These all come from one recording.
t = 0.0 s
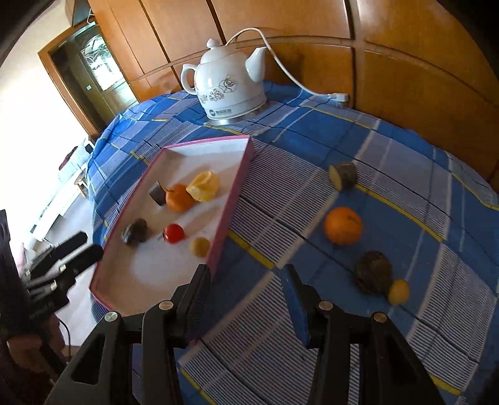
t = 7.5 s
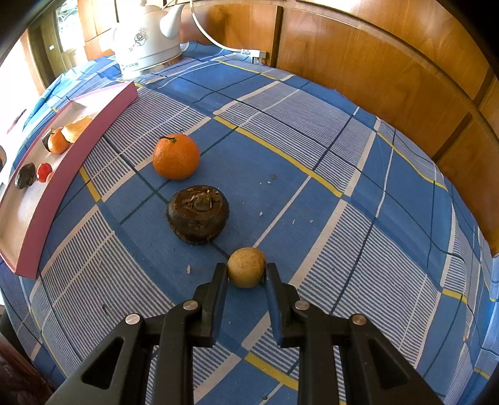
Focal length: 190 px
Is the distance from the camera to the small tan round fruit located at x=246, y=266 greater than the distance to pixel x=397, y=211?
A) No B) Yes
A) No

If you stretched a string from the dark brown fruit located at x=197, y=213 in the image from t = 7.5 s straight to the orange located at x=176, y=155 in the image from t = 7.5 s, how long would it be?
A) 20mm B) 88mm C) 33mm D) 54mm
D) 54mm

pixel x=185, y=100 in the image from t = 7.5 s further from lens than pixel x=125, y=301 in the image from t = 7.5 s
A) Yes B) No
A) Yes

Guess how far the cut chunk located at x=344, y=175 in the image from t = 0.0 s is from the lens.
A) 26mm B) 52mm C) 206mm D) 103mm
C) 206mm

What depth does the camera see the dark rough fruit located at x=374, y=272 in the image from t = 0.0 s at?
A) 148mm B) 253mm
A) 148mm

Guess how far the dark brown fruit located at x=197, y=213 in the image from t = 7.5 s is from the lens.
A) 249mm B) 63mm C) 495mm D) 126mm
D) 126mm

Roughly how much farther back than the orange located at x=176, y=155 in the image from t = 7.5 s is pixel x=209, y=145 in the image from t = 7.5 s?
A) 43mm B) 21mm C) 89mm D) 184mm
A) 43mm

